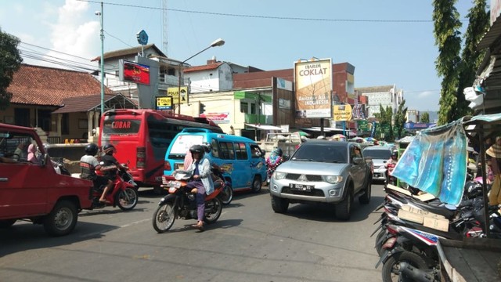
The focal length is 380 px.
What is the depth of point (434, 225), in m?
4.83
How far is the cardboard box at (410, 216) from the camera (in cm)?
494.5
